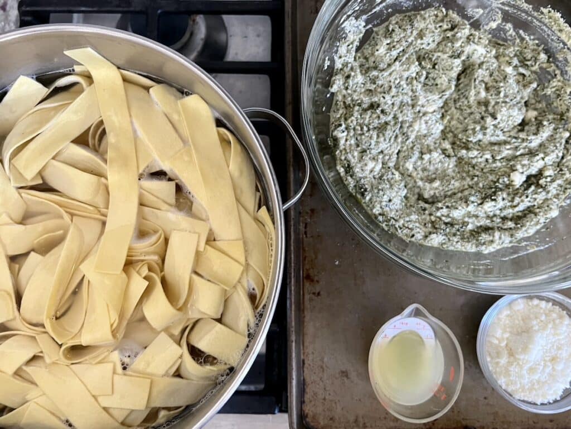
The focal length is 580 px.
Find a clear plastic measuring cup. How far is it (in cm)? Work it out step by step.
Location: (421, 367)
Endpoints: (410, 306), (421, 423)
Span in the image = √((421 - 410)² + (423 - 306)²) = 118 px
True span ≈ 10.3 cm
Depth = focal length · true span / span in the image = 580 · 10.3 / 118 = 50.6 cm
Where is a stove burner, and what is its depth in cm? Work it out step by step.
Location: (185, 33)
Endpoints: (119, 20), (227, 43)
Span in the image = √((227 - 119)² + (43 - 20)²) = 110 px
True span ≈ 11.0 cm
Depth = focal length · true span / span in the image = 580 · 11.0 / 110 = 58.0 cm
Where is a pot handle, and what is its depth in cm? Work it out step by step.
Location: (293, 136)
Endpoints: (266, 109), (304, 190)
Span in the image = √((304 - 266)² + (190 - 109)²) = 89 px
True span ≈ 7.3 cm
Depth = focal length · true span / span in the image = 580 · 7.3 / 89 = 47.6 cm
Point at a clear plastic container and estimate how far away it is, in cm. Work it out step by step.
Location: (446, 365)
Endpoints: (414, 304), (427, 420)
Span in the image = √((427 - 414)² + (420 - 304)²) = 117 px
True span ≈ 10.2 cm
Depth = focal length · true span / span in the image = 580 · 10.2 / 117 = 50.6 cm
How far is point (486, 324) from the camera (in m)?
0.51
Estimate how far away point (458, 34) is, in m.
0.48
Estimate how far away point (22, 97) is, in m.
0.48
